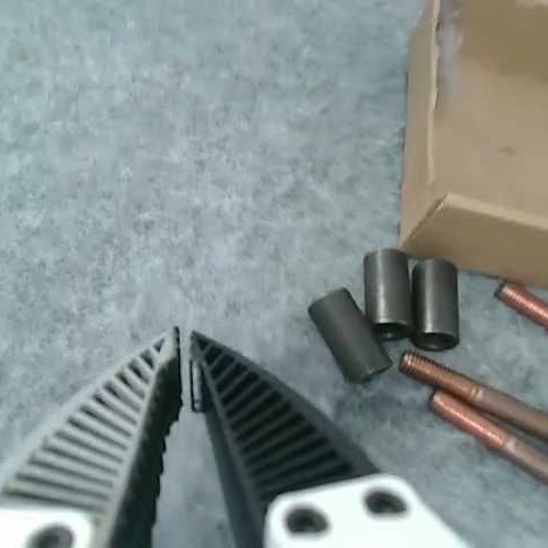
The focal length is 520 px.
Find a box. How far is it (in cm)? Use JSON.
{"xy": [470, 228], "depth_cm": 19.3}
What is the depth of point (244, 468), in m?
0.09
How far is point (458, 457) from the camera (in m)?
0.18
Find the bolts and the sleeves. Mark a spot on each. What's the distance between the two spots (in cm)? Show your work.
Bolts: pixel (482, 401), depth ≈ 18.1 cm
Sleeves: pixel (387, 295), depth ≈ 18.9 cm
Difference across the image ≈ 4.7 cm
Depth difference = 18.9 − 18.1 = 0.8 cm
Total distance = √(difference across the image² + depth difference²) = √(4.7² + 0.8²) = 4.8 cm
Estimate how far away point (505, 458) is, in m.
0.18
